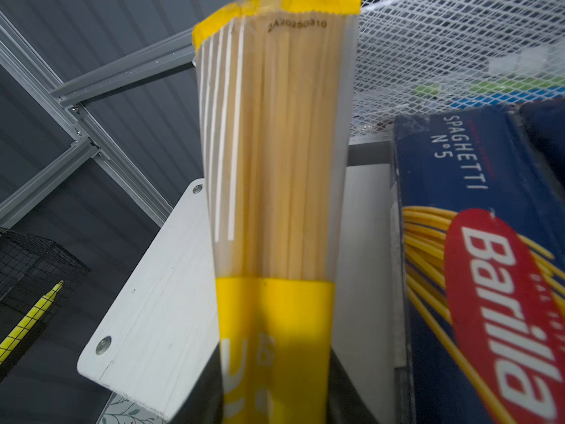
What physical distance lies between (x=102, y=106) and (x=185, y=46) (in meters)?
0.28

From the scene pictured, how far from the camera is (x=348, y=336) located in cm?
13.7

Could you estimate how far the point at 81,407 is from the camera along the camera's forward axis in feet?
1.70

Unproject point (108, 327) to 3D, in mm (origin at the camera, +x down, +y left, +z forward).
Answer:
(90, 146, 195)

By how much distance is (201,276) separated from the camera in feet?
0.65

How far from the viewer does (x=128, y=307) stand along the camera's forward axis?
20.1cm

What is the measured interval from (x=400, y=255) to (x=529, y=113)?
0.15 meters

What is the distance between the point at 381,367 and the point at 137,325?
177 mm

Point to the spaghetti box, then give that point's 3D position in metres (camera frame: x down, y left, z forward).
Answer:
(491, 257), at (0.017, -0.084, 0.099)

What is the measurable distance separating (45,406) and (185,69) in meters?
0.67

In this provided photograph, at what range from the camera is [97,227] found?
0.55 meters

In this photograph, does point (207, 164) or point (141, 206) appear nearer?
point (207, 164)

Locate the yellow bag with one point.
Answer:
(274, 165)

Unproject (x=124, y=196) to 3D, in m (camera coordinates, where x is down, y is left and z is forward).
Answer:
(-0.039, 0.415, 0.606)

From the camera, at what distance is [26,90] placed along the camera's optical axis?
43.3 centimetres

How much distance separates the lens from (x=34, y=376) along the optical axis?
447mm

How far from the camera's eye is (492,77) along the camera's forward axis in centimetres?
21.8

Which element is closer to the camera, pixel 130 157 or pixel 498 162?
pixel 498 162

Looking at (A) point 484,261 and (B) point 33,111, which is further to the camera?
(B) point 33,111
